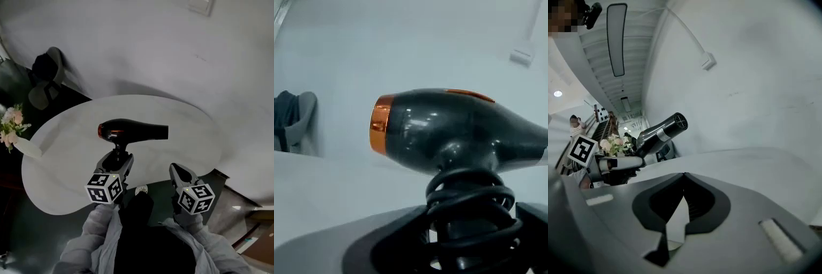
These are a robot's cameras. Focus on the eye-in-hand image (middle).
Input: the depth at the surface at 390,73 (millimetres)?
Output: 748 millimetres
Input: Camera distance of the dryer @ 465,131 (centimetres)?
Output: 10.3 centimetres
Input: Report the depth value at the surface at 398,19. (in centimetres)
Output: 72.6 centimetres
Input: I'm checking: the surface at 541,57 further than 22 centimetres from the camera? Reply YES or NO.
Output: YES
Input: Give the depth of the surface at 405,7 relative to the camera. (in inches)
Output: 27.8 inches
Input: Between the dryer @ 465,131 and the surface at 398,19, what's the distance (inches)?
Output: 35.6 inches
